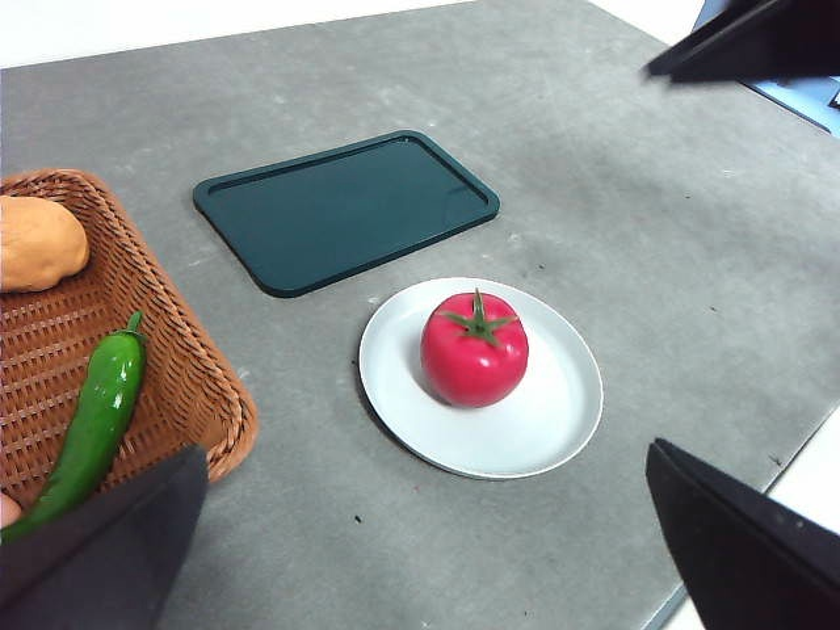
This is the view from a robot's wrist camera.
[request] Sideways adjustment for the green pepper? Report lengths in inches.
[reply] Left 8 inches
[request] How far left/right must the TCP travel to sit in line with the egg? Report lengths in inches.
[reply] Left 8 inches
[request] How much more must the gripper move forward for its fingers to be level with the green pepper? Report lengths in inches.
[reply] 9 inches
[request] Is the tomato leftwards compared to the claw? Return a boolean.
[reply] False
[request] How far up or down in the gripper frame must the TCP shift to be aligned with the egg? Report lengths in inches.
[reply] Down 5 inches
